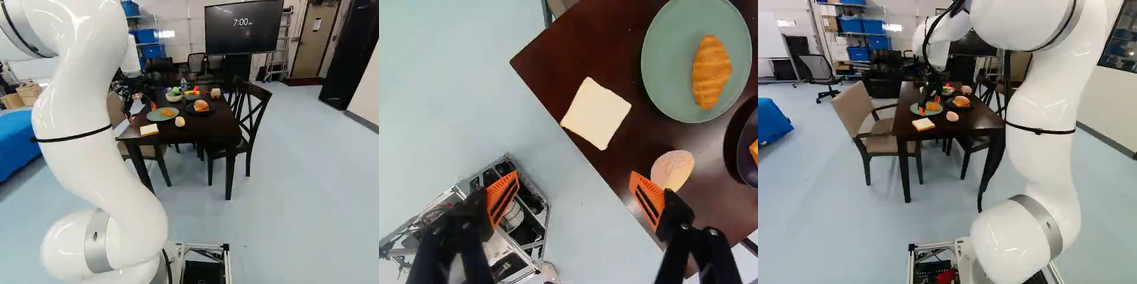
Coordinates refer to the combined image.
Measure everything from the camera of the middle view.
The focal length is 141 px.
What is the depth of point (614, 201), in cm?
121.1
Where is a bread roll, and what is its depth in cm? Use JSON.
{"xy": [674, 170], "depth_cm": 28.9}
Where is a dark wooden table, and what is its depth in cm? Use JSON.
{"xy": [556, 65], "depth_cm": 28.7}
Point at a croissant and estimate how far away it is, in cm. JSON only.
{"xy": [711, 71], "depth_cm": 26.1}
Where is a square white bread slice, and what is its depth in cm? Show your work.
Pixel: (597, 113)
Edge pixels: (572, 100), (618, 128)
Apparent size = √((618 - 572)² + (128 - 100)²) = 54 px
Real size ≈ 11.1 cm
Distance from the camera = focal length · real size / apparent size = 141 · 11.1 / 54 = 29.0 cm
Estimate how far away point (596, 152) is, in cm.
32.6
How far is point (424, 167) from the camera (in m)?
1.043
